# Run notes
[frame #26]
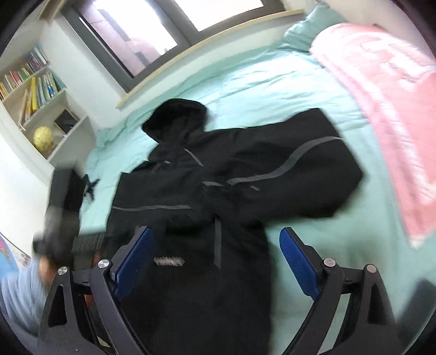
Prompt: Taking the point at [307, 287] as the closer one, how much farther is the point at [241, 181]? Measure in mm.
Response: by 210 millimeters

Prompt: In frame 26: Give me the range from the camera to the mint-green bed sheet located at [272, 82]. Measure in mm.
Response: Approximately 493 millimeters.

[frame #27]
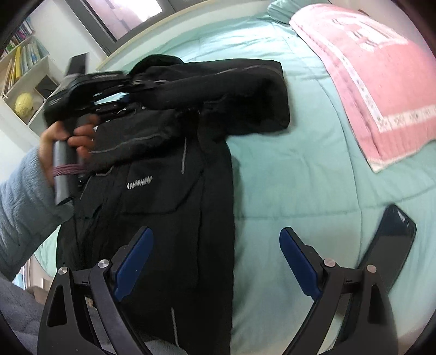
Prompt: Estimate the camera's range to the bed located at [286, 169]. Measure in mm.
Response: The camera is 230 millimeters from the bed located at [286, 169].

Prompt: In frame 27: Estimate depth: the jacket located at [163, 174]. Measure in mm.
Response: 276 millimeters or so.

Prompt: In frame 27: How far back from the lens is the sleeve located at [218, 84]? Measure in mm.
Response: 210 millimeters from the camera.

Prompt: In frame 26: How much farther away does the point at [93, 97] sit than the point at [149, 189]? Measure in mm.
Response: It's 537 millimeters farther away.

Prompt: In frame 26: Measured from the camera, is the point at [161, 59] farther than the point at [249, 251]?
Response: Yes.

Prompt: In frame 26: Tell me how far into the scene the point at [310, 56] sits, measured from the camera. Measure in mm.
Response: Roughly 471 millimeters.

